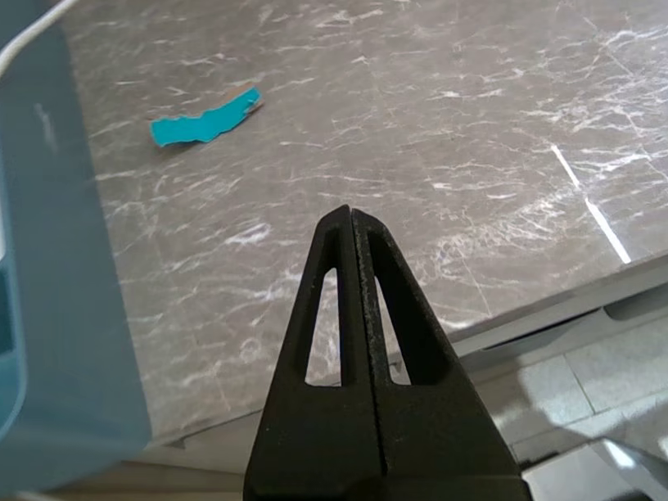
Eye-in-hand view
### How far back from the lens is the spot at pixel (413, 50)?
54.1 centimeters.

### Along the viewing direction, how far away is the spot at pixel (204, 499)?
88.6 centimeters.

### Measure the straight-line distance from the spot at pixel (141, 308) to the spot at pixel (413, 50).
36.2 centimeters.

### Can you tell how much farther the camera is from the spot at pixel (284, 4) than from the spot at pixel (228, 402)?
17.8 centimeters.

